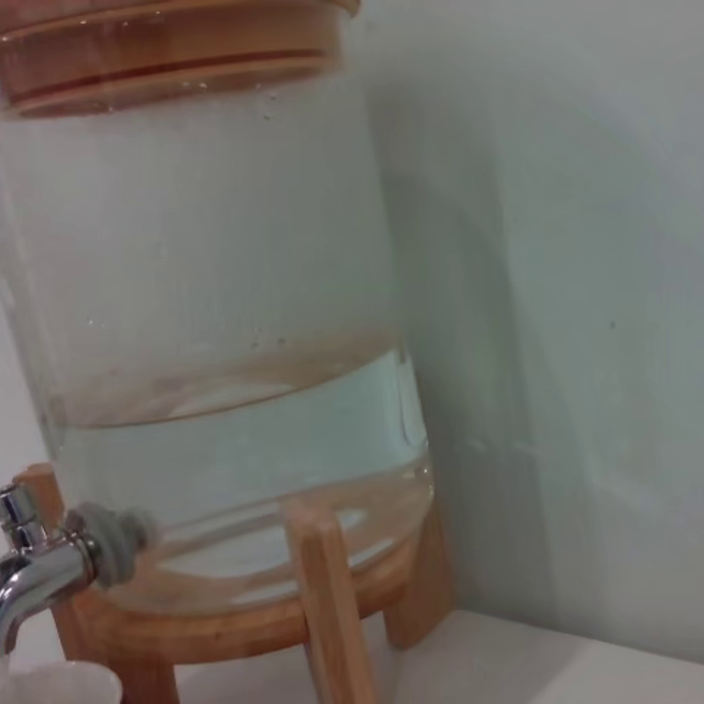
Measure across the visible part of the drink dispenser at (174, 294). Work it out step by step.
Actual span: about 14.1 cm
Edge pixels: (10, 320), (390, 261)
Span in pixels = sqrt((390 - 10)^2 + (320 - 261)^2) = 385 px
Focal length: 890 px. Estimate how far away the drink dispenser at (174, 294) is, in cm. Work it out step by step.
Distance = focal length * actual span / span in pixels = 890 * 14.1 / 385 = 32.6 cm
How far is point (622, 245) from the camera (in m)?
0.39
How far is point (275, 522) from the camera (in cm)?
32.5
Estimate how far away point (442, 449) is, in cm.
48.6
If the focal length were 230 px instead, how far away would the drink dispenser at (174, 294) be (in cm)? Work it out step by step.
Distance = focal length * actual span / span in pixels = 230 * 14.1 / 385 = 8.4 cm
